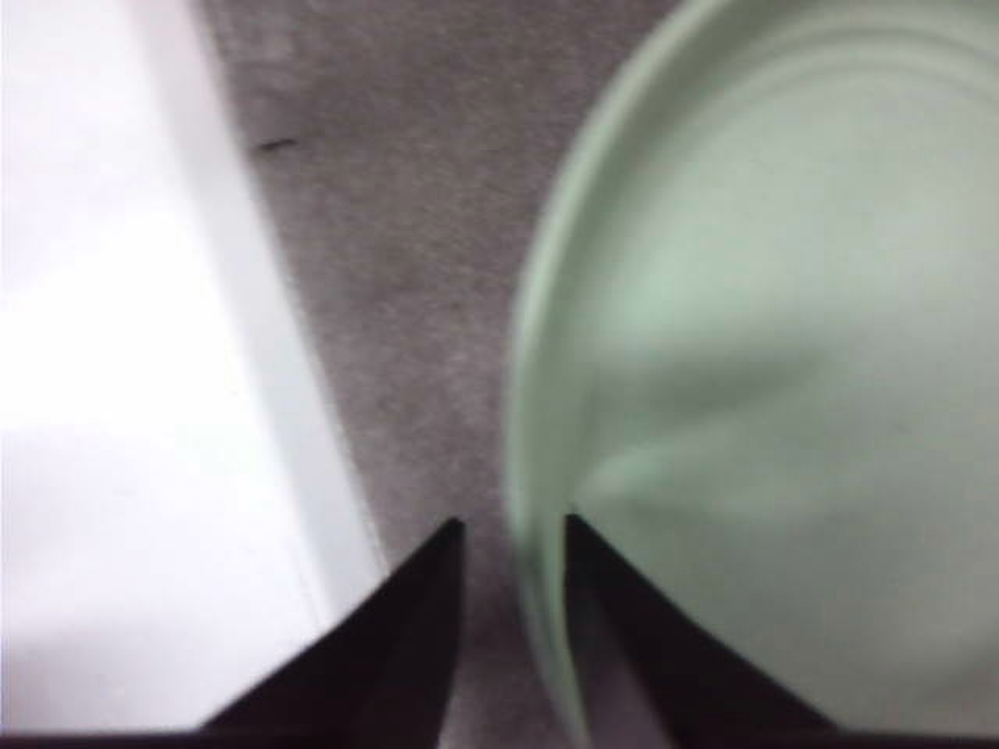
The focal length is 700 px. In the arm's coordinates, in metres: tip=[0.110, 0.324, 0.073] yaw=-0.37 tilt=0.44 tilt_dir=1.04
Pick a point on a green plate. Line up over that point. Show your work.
Green plate: at (754, 386)
Spot straight below the gripper: (508, 523)
Error right in the image ≈ 0.053 m
Error up in the image ≈ 0.029 m
Image right, in the arm's axes = (cos(yaw), sin(yaw)) = (cos(-0.37), sin(-0.37)) = (0.932, -0.362)
Image up, in the arm's axes = (-sin(yaw), cos(yaw)) = (0.362, 0.932)
Move = error right × image right + error up × image up = 0.053 × (0.932, -0.362) + 0.029 × (0.362, 0.932) = (0.060, 0.008) m
Target = tip + move = (0.110, 0.324) + (0.060, 0.008) = (0.170, 0.332) m
Length of the move = √(0.060² + 0.008²) = 0.061 m
Lined up before moving (within 0.02 m)? 0.061 ≥ 0.02, so no
